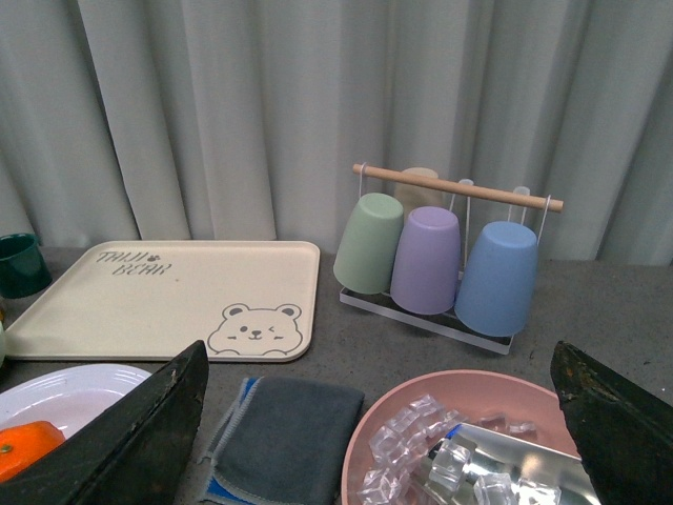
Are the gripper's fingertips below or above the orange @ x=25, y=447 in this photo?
above
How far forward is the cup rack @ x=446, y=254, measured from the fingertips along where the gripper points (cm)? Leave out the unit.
31.3
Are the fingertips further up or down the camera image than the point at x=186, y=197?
down
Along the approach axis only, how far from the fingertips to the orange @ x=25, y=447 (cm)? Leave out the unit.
13.6
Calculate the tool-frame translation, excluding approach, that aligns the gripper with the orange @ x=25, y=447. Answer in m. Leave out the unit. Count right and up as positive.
[-0.259, -0.230]
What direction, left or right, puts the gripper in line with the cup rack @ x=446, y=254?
right
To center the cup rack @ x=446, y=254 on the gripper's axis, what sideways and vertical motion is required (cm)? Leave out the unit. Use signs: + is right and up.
[10.7, -15.0]
